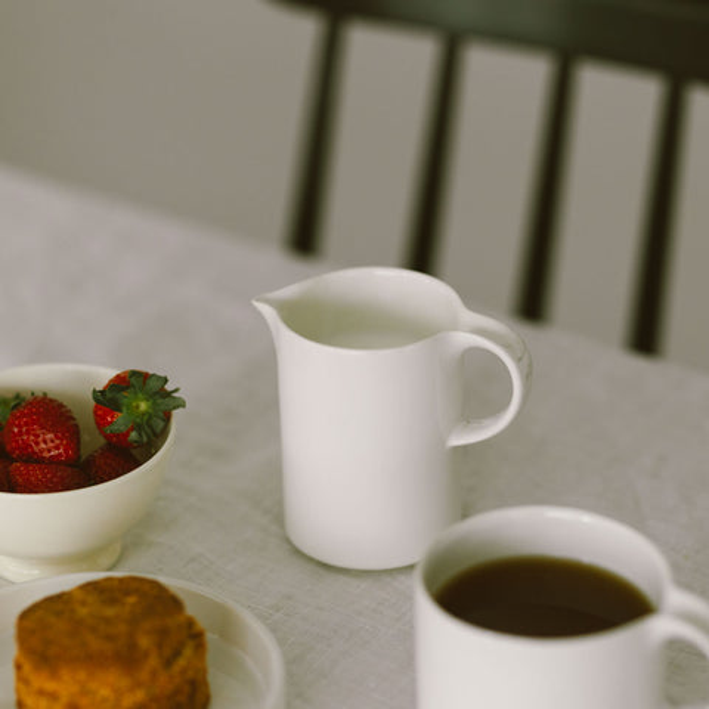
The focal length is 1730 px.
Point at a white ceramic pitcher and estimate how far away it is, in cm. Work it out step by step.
Position in the image: (378, 409)
Endpoints: (361, 566), (393, 271)
Apparent size = √((393 − 361)² + (566 − 271)²) = 297 px
Physical size ≈ 12.0 cm
Depth = focal length × physical size / apparent size = 1730 × 12.0 / 297 = 69.9 cm
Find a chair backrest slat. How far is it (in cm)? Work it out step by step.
Position in the image: (658, 225)
Endpoints: (643, 349), (675, 77)
Apparent size = √((675 − 643)² + (349 − 77)²) = 274 px
Physical size ≈ 18.6 cm
Depth = focal length × physical size / apparent size = 1730 × 18.6 / 274 = 117.4 cm
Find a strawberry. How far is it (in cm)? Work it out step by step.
Position in the image: (133, 408)
Endpoints: (96, 423), (177, 390)
Apparent size = √((177 − 96)² + (423 − 390)²) = 87 px
Physical size ≈ 3.5 cm
Depth = focal length × physical size / apparent size = 1730 × 3.5 / 87 = 69.6 cm
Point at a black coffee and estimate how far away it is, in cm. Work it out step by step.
Position in the image: (542, 597)
Endpoints: (437, 593), (652, 604)
Apparent size = √((652 − 437)² + (604 − 593)²) = 215 px
Physical size ≈ 7.5 cm
Depth = focal length × physical size / apparent size = 1730 × 7.5 / 215 = 60.3 cm
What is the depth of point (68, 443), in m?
0.699
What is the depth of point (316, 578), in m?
0.718
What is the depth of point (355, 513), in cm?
69.7
